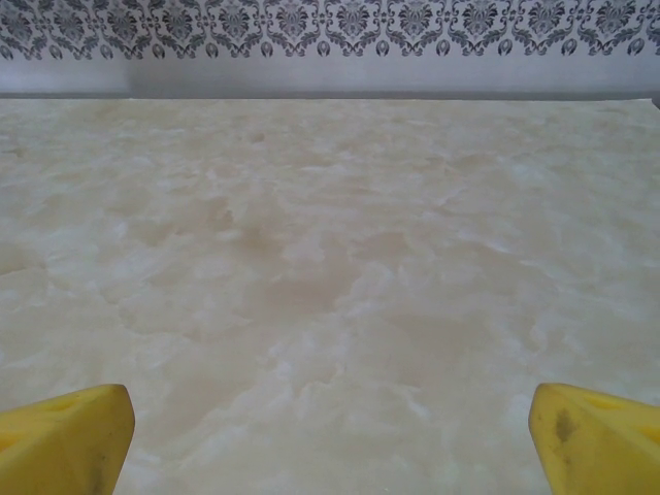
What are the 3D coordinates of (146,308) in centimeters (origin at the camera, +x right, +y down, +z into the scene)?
(-10.6, 3.3, 23.4)

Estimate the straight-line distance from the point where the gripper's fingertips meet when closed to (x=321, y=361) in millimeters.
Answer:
114

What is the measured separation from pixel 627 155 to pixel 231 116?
35.6cm

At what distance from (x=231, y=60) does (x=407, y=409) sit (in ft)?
1.30

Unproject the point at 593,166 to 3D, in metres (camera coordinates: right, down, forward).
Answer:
(0.209, -0.068, 0.318)

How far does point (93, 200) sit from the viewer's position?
31.2cm

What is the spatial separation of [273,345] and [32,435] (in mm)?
148

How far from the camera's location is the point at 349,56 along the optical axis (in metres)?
0.41

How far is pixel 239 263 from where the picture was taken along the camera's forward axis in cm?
25.7

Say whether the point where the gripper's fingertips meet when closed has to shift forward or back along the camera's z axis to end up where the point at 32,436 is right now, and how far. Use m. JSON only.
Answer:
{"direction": "back", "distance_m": 0.026}

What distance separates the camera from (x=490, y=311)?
22.3cm

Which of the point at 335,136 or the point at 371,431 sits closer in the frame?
the point at 371,431

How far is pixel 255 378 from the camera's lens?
20.0 cm

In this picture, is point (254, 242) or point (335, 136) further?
point (335, 136)

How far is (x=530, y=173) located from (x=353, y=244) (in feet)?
0.53

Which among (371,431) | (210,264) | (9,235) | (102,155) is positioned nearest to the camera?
(371,431)

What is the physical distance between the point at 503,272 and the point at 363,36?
0.935 feet

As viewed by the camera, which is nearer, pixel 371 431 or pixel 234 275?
pixel 371 431

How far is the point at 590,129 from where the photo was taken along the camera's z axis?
0.36 metres

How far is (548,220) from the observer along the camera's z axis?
0.902 ft

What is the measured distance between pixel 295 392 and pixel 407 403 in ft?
0.17

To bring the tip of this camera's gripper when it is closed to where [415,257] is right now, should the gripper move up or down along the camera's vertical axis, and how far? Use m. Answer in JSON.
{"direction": "up", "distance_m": 0.032}

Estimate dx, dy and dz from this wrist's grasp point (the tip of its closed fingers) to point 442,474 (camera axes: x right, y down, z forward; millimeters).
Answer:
(46, 56, 72)

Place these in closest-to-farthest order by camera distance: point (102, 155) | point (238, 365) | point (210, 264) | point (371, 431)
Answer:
point (371, 431) → point (238, 365) → point (210, 264) → point (102, 155)

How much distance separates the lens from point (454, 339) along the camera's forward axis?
0.21 metres

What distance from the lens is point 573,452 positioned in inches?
3.12

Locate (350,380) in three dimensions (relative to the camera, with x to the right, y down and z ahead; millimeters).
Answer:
(10, 62, 197)
